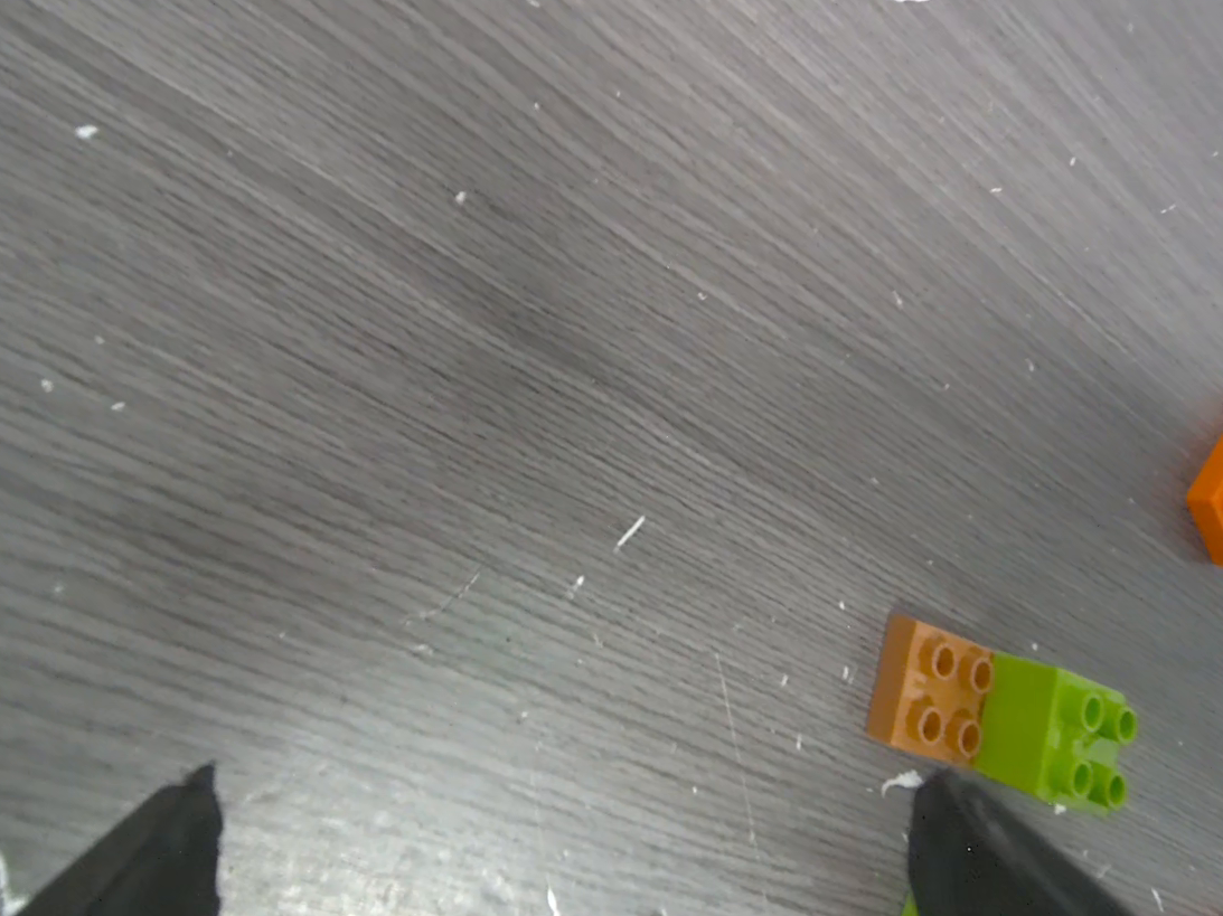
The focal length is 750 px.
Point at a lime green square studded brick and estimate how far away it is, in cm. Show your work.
Location: (1060, 726)
Endpoints: (982, 718), (1119, 748)
Apparent span = sqrt((1119 - 982)^2 + (748 - 718)^2) = 140 px
Actual span: about 3.7 cm
Depth = focal length * actual span / apparent span = 750 * 3.7 / 140 = 19.8 cm
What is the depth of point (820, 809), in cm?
19.9
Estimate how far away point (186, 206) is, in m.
0.139
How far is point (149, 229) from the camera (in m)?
0.136
